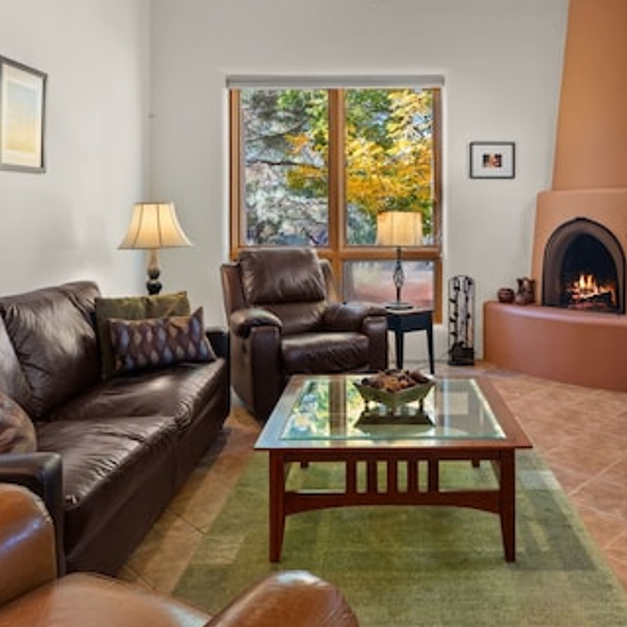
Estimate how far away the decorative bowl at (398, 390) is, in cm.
261.5
